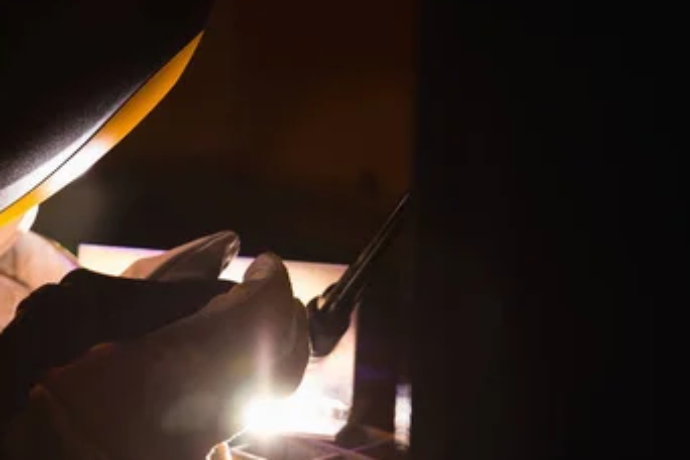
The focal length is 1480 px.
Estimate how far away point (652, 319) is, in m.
0.584
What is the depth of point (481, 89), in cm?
60.2
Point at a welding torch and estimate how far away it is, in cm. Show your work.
Position in the image: (350, 287)
Opposite edges: (311, 354), (410, 194)
Span in the image = sqrt((410 - 311)^2 + (354 - 194)^2) = 188 px
Actual span: about 11.6 cm
Depth = focal length * actual span / span in the image = 1480 * 11.6 / 188 = 91.3 cm
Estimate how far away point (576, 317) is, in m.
0.594
